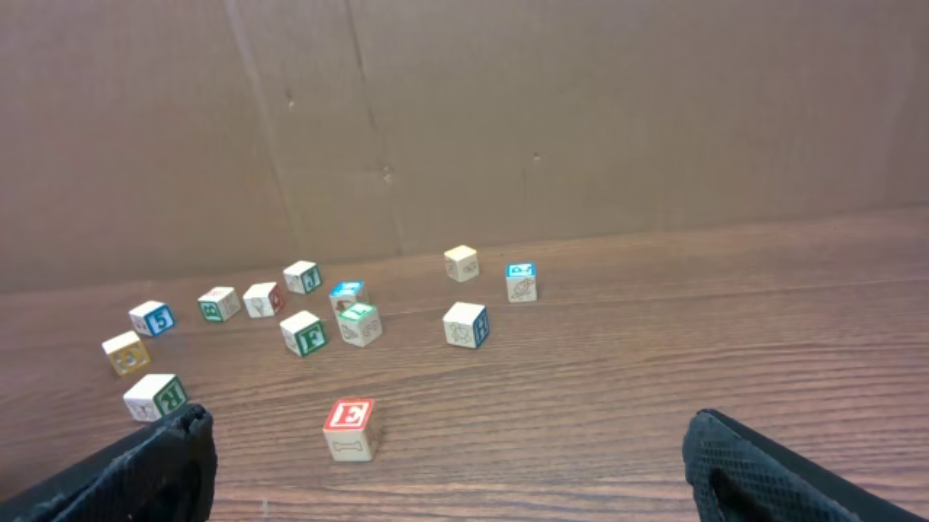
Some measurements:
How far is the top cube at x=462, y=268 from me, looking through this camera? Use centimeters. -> 55
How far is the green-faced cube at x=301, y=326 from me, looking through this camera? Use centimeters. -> 46
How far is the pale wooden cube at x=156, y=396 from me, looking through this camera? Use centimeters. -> 39
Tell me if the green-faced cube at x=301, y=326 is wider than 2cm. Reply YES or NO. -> YES
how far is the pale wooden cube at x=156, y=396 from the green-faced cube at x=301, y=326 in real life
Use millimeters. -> 130
